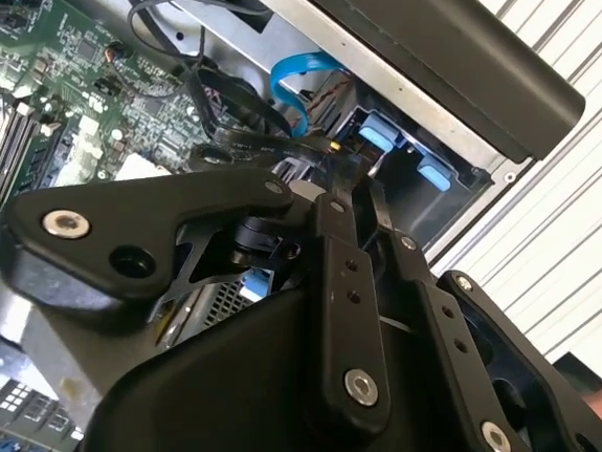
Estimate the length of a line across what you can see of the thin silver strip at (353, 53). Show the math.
Actual size ≈ 1.0 cm
Opposite edges: (345, 65), (361, 44)
Apparent size = √((361 - 345)² + (65 - 44)²) = 26 px
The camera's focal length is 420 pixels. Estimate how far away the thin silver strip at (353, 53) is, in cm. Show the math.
Depth = focal length × actual size / apparent size = 420 × 1.0 / 26 = 16.2 cm
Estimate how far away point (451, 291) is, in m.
0.115
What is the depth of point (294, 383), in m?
0.069
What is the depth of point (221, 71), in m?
0.308
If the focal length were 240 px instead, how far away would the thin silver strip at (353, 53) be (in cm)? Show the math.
Depth = focal length × actual size / apparent size = 240 × 1.0 / 26 = 9.2 cm
